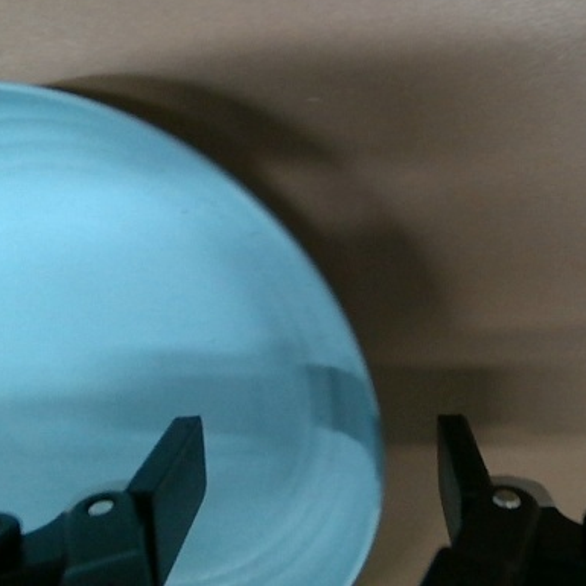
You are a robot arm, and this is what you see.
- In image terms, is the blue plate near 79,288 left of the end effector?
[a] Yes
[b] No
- a
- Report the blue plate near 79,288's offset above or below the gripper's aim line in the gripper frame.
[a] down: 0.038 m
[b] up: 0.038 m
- b
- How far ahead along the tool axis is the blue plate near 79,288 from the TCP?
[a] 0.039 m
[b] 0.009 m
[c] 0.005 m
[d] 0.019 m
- d
